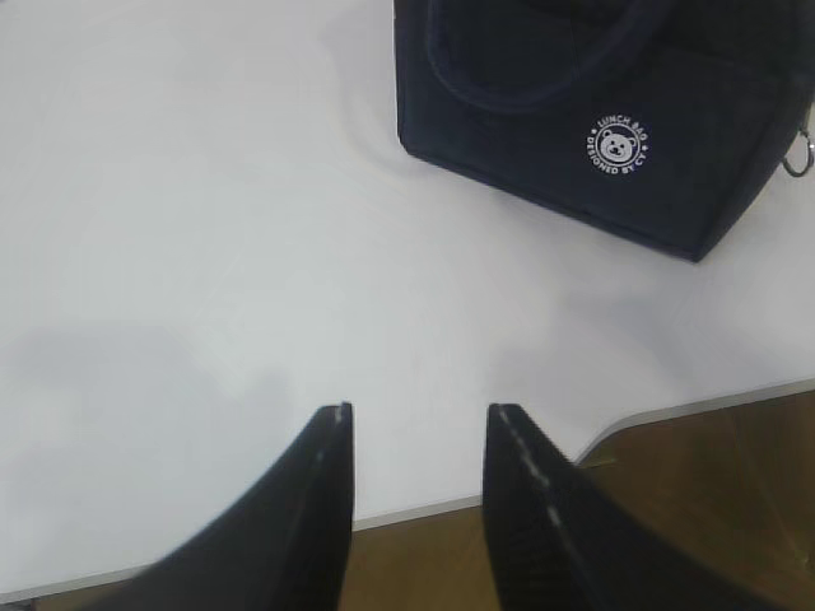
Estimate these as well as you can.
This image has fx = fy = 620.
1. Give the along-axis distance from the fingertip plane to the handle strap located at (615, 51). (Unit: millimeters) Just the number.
235
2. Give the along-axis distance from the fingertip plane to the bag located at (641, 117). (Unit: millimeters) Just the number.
243
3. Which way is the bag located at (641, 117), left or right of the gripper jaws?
right
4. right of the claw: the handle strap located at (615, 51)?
Yep
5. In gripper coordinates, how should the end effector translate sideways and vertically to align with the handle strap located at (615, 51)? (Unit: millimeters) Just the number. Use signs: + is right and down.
[99, -71]
